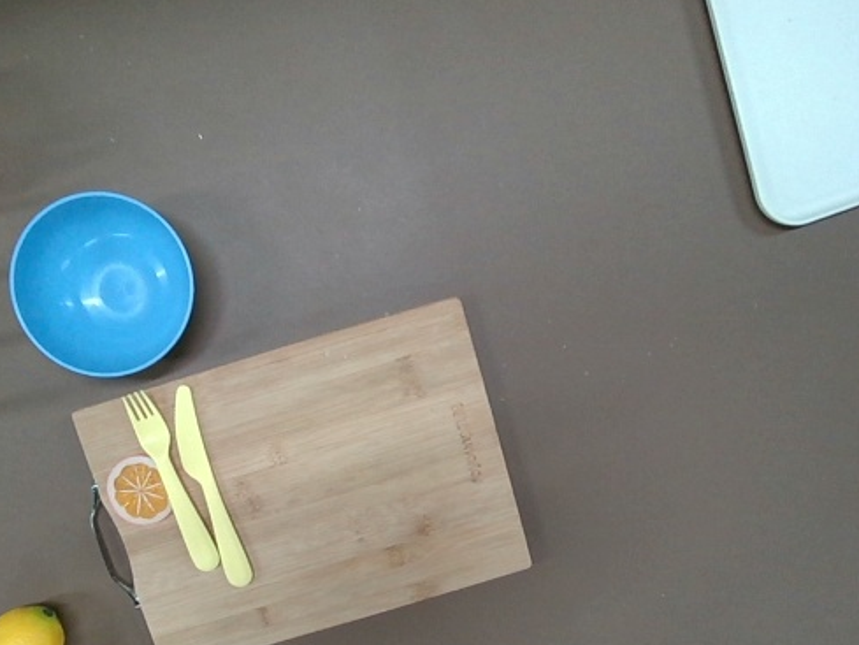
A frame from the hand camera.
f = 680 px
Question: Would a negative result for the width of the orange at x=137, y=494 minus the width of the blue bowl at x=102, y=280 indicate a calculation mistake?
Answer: no

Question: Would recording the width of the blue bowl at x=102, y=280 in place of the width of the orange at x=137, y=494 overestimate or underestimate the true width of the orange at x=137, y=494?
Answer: overestimate

